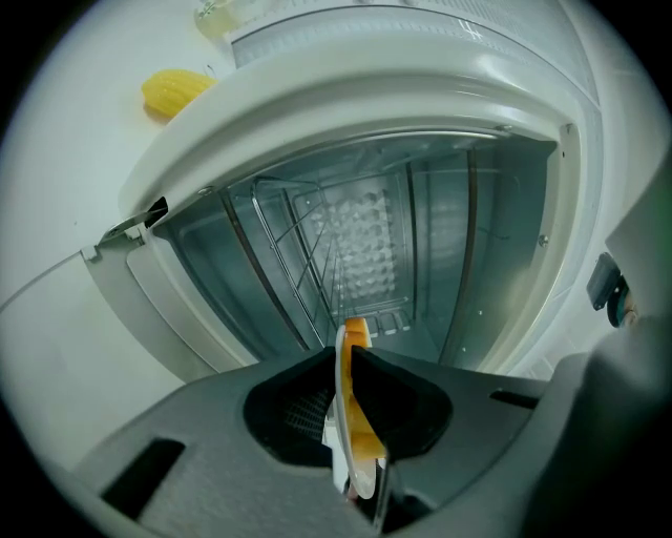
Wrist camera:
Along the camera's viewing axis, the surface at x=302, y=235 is 29 cm out.
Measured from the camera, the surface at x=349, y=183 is 25 cm away.
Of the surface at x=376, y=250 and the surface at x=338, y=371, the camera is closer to the surface at x=338, y=371.
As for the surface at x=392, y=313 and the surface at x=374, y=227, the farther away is the surface at x=392, y=313.
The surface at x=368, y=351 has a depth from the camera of 9 cm.
